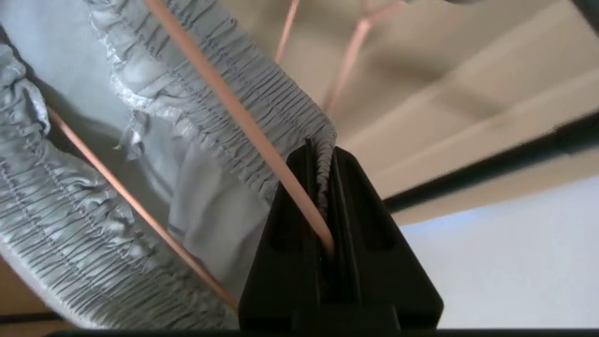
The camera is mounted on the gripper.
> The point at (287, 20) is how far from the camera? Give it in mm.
394 millimetres
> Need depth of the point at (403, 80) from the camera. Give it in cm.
55 centimetres
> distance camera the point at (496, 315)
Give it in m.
0.86 metres
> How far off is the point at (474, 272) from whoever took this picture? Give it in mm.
907 millimetres
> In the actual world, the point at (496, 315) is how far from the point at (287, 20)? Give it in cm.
95 centimetres
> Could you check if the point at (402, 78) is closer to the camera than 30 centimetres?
no
